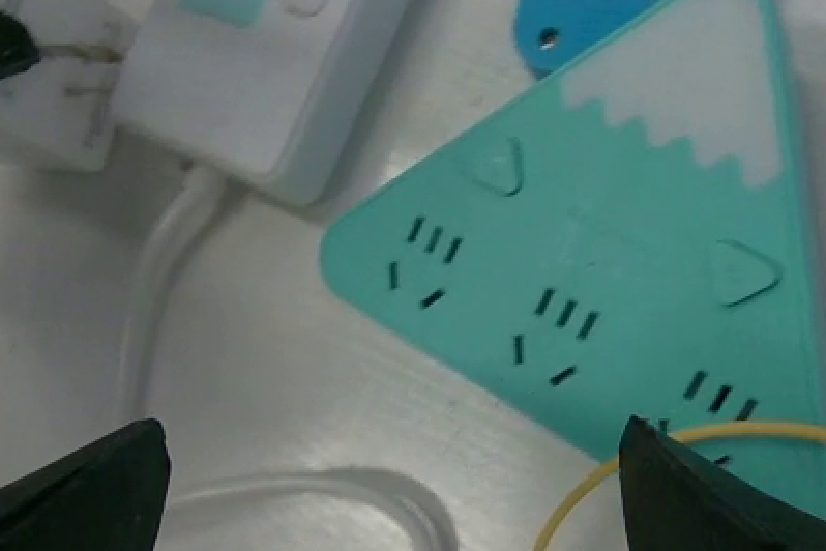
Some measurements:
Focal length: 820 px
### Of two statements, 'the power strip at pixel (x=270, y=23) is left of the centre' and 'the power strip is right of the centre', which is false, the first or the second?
the second

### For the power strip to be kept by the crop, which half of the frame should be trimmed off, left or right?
right

